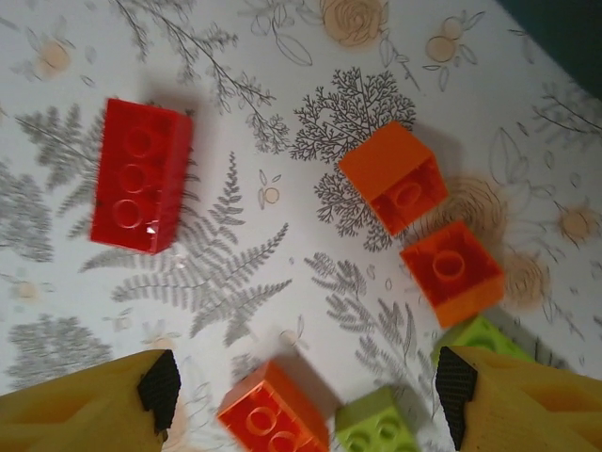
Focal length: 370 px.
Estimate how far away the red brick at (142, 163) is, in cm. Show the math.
True span: about 6.3 cm
Endpoints: (128, 248), (152, 106)
Span in pixels = sqrt((152 - 128)^2 + (248 - 106)^2) = 144 px
Distance = focal length * true span / span in pixels = 370 * 6.3 / 144 = 16.2 cm
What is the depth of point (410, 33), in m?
0.17
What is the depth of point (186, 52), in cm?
17.3
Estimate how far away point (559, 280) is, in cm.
17.5
